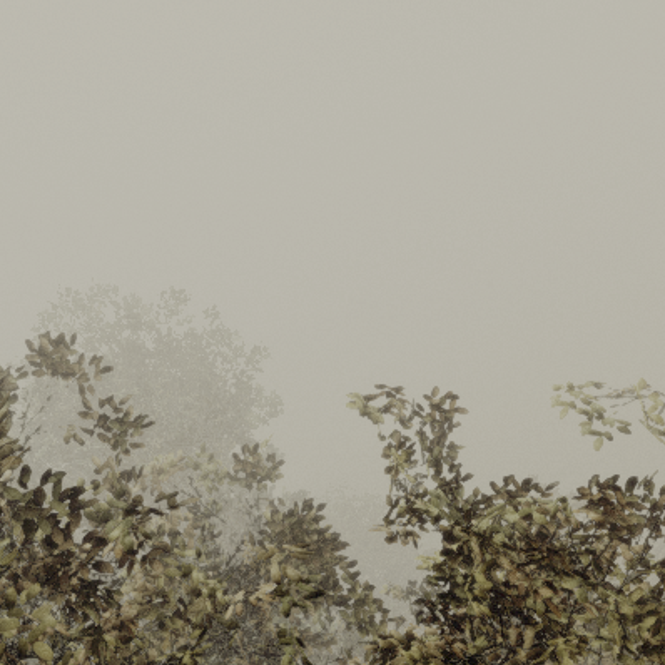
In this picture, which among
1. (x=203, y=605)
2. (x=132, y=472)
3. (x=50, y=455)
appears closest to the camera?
(x=203, y=605)

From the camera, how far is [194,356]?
18.1 m

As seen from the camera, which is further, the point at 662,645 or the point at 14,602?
the point at 662,645

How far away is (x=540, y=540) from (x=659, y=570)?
0.78m

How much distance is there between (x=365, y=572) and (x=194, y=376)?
76.3ft

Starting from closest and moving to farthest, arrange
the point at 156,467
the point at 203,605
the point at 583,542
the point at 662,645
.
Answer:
the point at 662,645
the point at 203,605
the point at 583,542
the point at 156,467

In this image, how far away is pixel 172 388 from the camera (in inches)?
699

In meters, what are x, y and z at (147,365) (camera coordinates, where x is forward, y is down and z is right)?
(17.68, 1.18, -6.41)

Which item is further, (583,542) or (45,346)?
(45,346)

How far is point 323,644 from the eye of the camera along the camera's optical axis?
748 centimetres

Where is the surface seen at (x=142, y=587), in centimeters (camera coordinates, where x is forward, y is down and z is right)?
(400, 208, -154)

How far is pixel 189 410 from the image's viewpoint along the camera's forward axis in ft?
52.0

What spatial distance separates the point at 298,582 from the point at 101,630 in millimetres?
1428

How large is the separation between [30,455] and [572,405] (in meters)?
16.1

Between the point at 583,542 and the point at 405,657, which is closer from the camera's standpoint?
the point at 405,657

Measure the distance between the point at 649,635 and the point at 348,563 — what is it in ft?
11.1

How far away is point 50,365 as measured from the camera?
4.82 meters

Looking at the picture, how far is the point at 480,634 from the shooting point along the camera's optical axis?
341 cm

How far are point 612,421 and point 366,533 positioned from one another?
106 feet

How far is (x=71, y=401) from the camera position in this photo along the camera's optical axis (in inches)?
689

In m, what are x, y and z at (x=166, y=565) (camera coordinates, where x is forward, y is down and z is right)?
(5.56, 2.62, -1.86)

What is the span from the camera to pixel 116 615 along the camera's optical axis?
3.51m

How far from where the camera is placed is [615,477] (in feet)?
12.4
